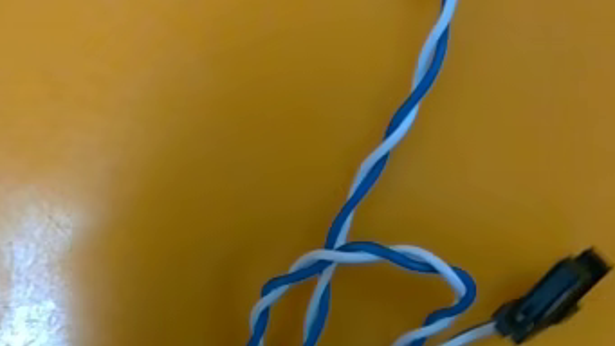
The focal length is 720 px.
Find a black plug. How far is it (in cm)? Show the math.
Position in the image: (558, 294)
Edges: (504, 336), (602, 259)
Apparent span = √((602 − 504)² + (336 − 259)²) = 125 px
Actual span ≈ 1.3 cm
Distance = focal length × actual span ÷ apparent span = 720 × 1.3 ÷ 125 = 7.5 cm
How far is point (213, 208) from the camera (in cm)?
8.6
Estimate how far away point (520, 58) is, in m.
0.079
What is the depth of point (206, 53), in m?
0.081
